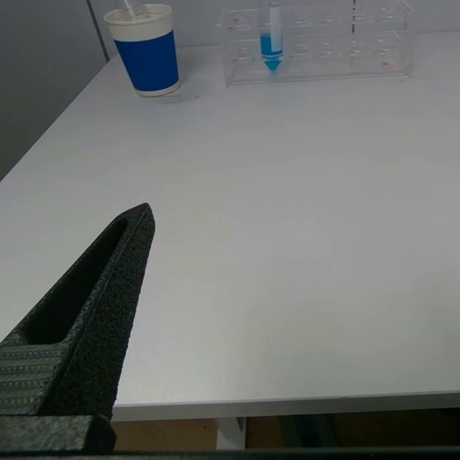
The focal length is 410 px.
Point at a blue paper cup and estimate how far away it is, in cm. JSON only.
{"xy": [143, 36], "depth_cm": 46.8}
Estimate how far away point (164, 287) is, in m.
0.282
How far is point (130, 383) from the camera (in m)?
0.229
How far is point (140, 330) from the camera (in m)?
0.256
